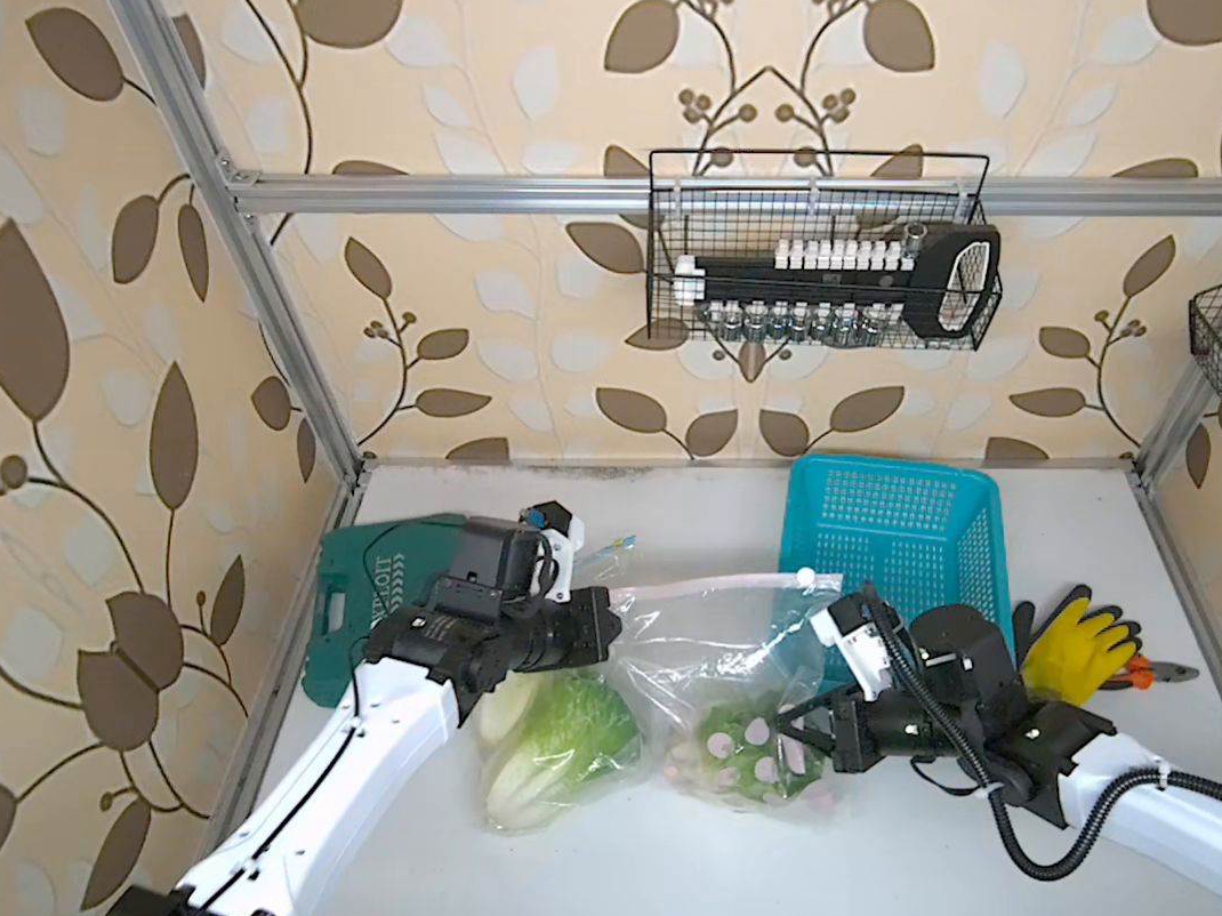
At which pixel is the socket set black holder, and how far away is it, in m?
(941, 279), 0.849 m
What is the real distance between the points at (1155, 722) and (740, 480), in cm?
61.1
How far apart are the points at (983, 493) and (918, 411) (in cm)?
18.8
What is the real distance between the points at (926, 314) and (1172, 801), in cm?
53.7
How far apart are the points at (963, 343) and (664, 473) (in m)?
0.475
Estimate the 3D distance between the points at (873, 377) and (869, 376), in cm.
1.0
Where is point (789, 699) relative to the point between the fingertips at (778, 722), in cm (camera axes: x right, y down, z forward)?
1.0, -2.3, -1.0
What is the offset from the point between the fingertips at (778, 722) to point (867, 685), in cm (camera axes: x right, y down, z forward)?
6.9, -4.6, -7.3
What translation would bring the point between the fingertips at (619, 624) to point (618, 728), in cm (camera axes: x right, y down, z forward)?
-0.5, 11.1, 4.6
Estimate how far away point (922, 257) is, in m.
0.835
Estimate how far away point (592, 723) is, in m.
0.858
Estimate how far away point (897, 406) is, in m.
1.193
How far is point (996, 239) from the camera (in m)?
0.819
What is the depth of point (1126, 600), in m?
1.072
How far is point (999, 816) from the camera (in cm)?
59.7
